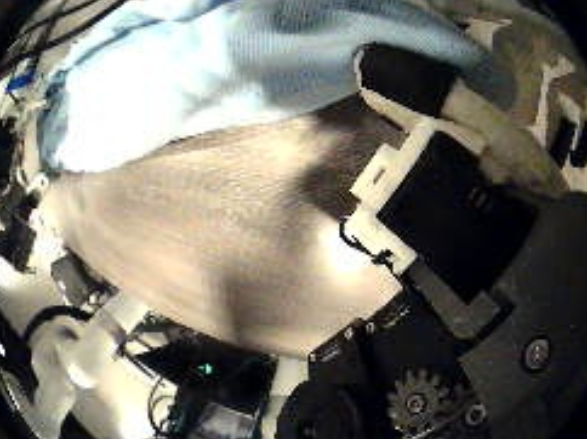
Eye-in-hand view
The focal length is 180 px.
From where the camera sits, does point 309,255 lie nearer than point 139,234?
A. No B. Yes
B. Yes
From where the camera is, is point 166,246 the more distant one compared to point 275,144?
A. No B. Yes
B. Yes
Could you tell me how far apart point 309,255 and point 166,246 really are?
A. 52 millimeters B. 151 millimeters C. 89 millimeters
B. 151 millimeters
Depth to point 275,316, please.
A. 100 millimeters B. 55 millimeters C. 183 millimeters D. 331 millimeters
C. 183 millimeters
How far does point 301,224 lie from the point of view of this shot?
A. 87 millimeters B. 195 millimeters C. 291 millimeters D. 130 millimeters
D. 130 millimeters
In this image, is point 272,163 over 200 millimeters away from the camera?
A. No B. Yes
A. No
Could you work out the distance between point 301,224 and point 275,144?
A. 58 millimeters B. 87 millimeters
A. 58 millimeters
